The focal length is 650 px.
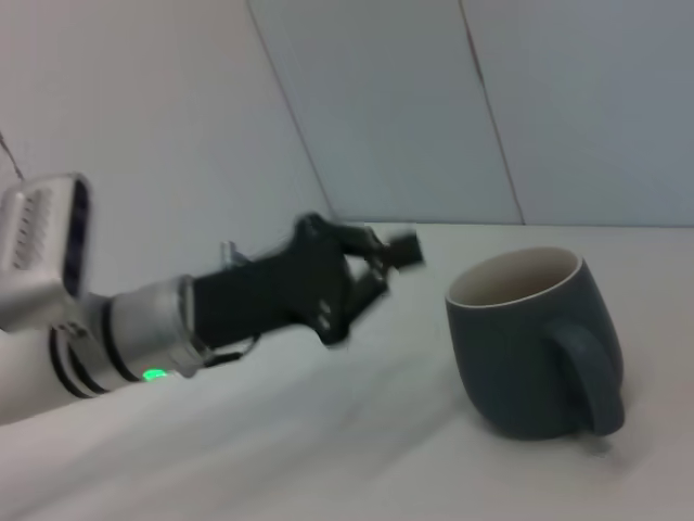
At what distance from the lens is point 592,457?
1.190 ft

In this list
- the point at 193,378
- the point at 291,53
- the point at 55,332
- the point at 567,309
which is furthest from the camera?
the point at 291,53

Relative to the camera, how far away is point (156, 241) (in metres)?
0.92

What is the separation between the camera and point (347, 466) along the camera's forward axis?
43.5 centimetres

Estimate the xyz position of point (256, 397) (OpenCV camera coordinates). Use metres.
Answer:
(-0.085, 0.119, 0.575)

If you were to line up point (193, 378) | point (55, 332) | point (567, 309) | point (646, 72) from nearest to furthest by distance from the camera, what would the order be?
point (567, 309) → point (55, 332) → point (646, 72) → point (193, 378)

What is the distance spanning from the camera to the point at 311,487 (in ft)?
1.40

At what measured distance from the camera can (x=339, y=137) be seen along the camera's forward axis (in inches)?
36.35

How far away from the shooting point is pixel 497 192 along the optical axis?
735mm

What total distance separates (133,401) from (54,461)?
0.09 m

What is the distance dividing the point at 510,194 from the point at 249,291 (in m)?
0.40

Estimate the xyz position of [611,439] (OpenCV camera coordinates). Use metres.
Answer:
(0.144, 0.099, 0.370)

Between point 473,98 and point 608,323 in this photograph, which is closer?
point 608,323

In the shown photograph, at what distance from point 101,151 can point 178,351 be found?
1.800 ft

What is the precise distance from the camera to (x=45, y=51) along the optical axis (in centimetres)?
82.1

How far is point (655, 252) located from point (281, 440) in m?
0.35

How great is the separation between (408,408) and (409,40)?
0.43 m

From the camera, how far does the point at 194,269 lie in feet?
3.13

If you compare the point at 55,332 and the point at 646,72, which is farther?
the point at 646,72

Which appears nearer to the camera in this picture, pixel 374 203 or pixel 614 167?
pixel 614 167

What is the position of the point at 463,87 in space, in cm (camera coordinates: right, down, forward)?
(11.5, -18.4, 69.5)

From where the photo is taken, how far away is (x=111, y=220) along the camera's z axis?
0.89 m

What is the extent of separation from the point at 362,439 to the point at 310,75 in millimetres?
588
